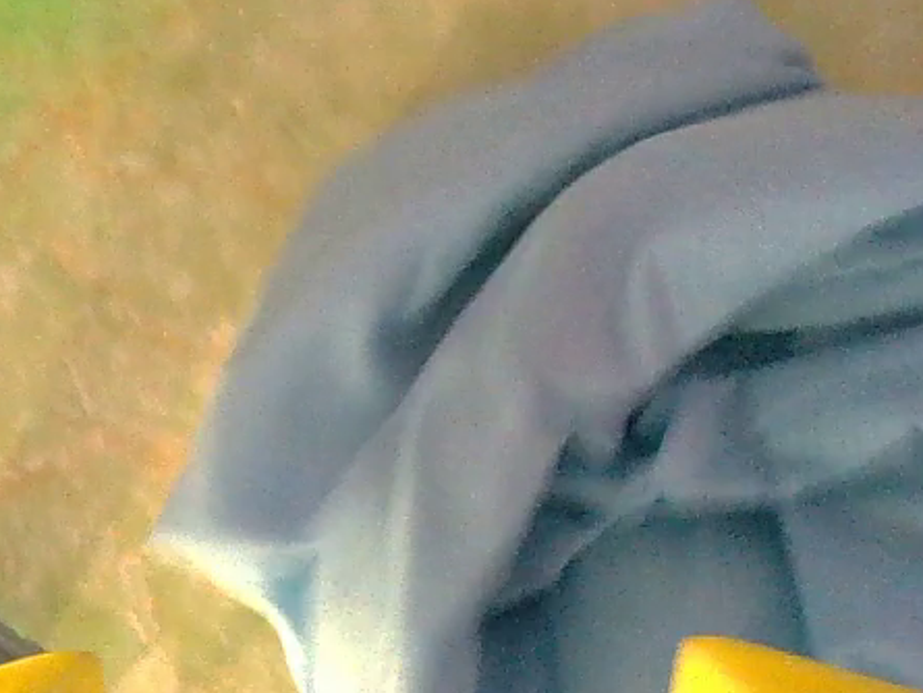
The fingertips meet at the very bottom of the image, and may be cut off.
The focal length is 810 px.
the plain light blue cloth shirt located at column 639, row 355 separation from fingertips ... 14.4 centimeters
